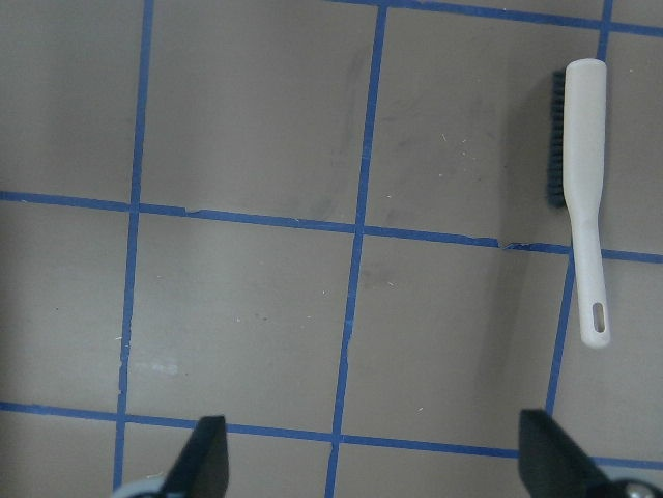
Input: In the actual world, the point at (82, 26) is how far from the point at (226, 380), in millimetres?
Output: 404 mm
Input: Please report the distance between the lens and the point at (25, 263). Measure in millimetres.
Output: 521 mm
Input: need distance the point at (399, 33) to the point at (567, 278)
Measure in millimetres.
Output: 318 mm
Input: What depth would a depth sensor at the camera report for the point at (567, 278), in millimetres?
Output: 526 mm
